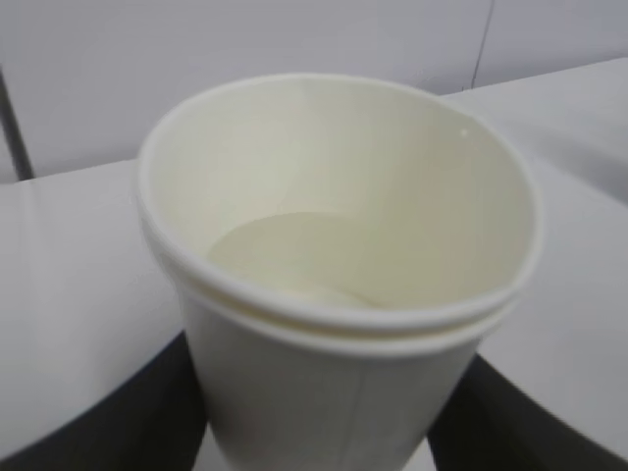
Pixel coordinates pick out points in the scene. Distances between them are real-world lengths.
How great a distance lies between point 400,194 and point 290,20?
250 millimetres

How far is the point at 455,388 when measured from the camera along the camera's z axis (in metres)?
0.095

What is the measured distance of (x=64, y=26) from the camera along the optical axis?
0.846ft

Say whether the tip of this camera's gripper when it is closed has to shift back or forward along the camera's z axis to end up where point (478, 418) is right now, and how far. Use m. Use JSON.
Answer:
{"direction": "back", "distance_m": 0.033}

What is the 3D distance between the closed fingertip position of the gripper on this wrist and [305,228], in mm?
37

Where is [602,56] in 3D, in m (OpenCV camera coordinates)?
(0.363, -0.205, 0.612)

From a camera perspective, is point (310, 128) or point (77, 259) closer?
point (310, 128)

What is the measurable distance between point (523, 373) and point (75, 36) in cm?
27.4

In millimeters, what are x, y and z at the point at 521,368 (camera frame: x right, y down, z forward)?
(82, 59, 192)

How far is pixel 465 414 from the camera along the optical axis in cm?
9.2

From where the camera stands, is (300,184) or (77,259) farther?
(77,259)

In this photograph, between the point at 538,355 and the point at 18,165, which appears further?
the point at 18,165

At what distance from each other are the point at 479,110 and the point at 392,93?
0.341 metres

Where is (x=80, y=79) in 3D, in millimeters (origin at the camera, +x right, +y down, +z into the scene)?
(-132, -79, 276)

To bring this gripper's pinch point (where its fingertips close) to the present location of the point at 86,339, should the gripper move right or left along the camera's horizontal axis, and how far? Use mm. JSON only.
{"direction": "left", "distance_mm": 91}

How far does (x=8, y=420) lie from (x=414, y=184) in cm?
15.1

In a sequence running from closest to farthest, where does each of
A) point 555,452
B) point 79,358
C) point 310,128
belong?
point 555,452
point 310,128
point 79,358

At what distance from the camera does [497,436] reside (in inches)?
3.06

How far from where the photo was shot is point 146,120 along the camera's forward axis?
31.2cm

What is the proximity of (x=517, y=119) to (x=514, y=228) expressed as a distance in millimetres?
367

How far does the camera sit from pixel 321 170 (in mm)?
128

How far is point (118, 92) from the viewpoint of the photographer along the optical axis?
0.292 meters

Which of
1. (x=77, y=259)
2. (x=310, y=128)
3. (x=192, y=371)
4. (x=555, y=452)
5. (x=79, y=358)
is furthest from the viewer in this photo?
(x=77, y=259)

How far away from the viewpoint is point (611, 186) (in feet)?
1.069

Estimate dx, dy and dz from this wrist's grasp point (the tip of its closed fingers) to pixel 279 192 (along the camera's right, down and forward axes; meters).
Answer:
(-0.012, -0.043, 0.008)

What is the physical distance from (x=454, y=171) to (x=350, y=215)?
0.114 ft

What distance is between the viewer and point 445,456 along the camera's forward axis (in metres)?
0.103
